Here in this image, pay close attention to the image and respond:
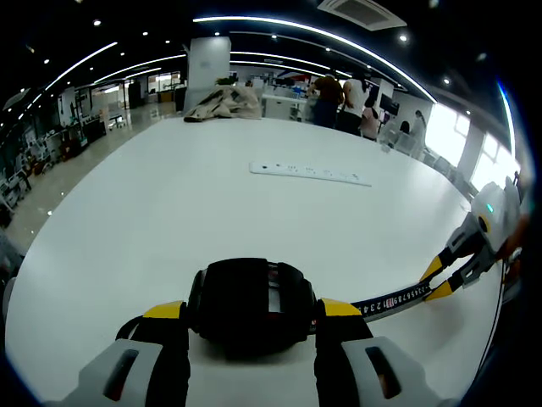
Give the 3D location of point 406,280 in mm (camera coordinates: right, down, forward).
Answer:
(214, 95, 183)

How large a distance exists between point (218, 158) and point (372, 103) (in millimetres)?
3086

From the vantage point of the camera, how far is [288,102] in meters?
2.576

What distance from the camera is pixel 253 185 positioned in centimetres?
31.2

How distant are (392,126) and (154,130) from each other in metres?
3.587

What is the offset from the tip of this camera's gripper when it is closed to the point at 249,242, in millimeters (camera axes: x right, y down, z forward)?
(-16, -26, 101)

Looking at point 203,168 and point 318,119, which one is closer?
point 203,168

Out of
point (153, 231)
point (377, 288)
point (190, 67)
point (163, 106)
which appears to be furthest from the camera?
point (163, 106)

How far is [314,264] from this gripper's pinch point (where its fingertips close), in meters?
0.103

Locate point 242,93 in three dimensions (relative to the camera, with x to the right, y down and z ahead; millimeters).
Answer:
(-96, -683, 846)

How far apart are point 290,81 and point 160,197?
620.5 cm

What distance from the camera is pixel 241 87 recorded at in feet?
2.847

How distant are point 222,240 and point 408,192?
54.1 centimetres

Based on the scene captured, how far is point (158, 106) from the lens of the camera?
4.134 m

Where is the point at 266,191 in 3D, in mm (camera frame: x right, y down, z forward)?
(11, -40, 303)

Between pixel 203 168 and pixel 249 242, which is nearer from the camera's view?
pixel 249 242

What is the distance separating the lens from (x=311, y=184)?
33.9cm

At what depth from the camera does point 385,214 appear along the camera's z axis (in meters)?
0.296

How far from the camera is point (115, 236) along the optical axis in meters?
0.191

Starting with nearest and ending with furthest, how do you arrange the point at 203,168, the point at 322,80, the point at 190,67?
the point at 203,168 → the point at 322,80 → the point at 190,67

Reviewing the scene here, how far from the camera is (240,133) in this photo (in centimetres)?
54.9

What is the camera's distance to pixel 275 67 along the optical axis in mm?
4652

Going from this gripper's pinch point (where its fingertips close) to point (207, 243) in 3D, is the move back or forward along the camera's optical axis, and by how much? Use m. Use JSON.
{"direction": "forward", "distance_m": 0.091}

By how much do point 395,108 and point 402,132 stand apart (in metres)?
0.984

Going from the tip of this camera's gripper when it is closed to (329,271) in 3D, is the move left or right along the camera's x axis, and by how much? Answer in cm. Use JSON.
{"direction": "right", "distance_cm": 7.8}

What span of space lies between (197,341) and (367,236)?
0.871 feet

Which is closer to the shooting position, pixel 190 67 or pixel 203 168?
pixel 203 168
